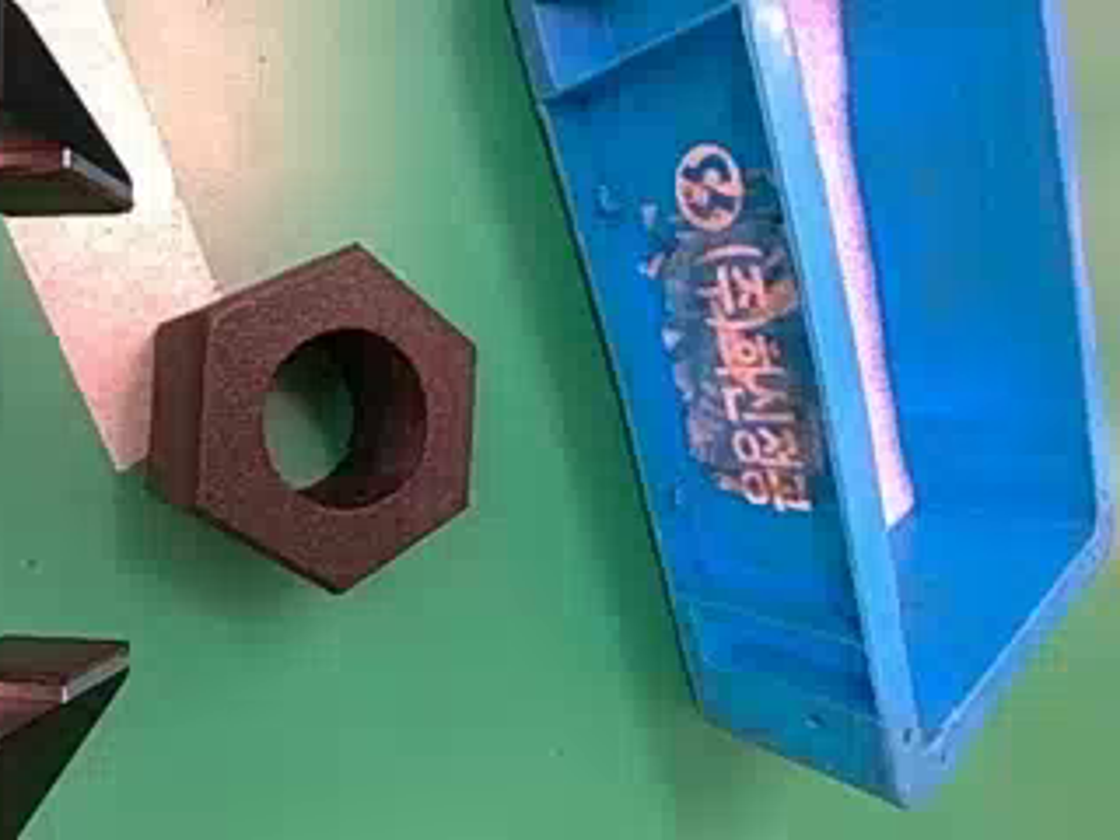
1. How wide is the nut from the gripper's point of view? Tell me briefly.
Close to 10 cm.
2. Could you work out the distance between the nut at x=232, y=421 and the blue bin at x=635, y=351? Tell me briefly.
Straight line: 18 cm.
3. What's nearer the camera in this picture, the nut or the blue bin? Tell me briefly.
The nut.
